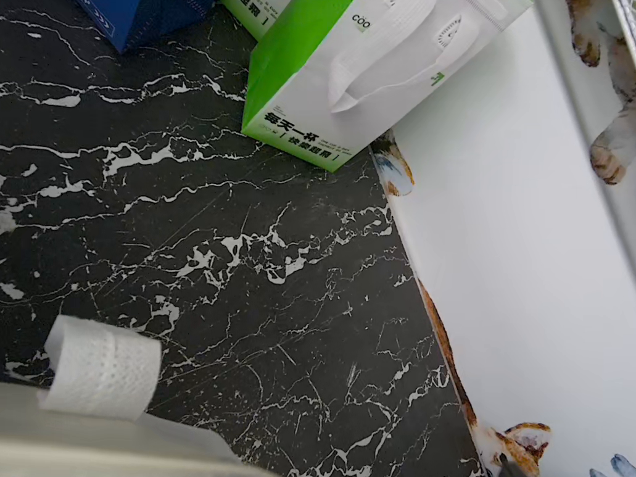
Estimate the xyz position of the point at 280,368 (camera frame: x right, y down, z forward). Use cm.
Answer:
(-3.4, 11.7, 40.3)

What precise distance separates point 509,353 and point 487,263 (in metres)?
0.113

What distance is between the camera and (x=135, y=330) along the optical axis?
0.343m

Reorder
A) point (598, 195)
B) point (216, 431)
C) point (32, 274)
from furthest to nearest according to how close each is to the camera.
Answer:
1. point (598, 195)
2. point (216, 431)
3. point (32, 274)

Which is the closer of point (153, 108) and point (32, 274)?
point (32, 274)

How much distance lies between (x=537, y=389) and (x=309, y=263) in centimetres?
32.1

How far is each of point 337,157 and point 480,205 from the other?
0.183m

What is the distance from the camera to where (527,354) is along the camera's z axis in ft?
1.583

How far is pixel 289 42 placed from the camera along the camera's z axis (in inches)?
15.05

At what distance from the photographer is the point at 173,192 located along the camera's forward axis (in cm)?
38.7

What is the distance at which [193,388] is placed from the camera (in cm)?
35.6

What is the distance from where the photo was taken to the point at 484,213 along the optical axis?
0.485 meters

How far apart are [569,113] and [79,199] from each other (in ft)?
1.466

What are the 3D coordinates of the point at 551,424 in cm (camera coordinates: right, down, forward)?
(29.2, 21.6, 47.9)

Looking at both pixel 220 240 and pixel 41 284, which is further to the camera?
pixel 220 240

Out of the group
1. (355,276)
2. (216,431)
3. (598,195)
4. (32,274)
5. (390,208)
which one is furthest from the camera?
(390,208)

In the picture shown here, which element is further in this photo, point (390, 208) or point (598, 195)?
point (390, 208)

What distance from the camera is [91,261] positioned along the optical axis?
33.8cm

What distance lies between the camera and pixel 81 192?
34.7cm

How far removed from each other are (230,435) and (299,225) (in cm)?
20.3

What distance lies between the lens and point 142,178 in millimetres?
375

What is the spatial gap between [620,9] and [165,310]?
39.4 centimetres

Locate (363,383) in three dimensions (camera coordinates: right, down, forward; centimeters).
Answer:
(5.2, 15.0, 45.3)
